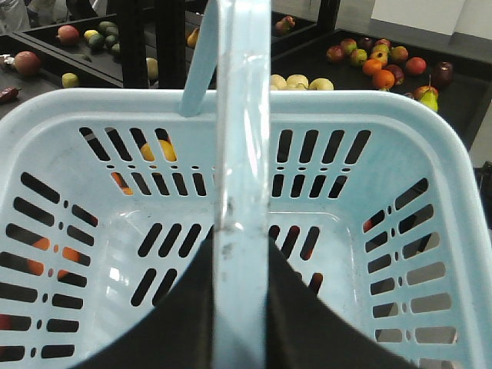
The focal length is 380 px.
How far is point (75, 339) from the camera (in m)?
0.285
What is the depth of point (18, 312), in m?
0.232
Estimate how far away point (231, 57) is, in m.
0.104
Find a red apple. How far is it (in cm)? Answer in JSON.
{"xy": [26, 61], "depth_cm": 132.4}
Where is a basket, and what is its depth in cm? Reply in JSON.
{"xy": [374, 215], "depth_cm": 30.1}
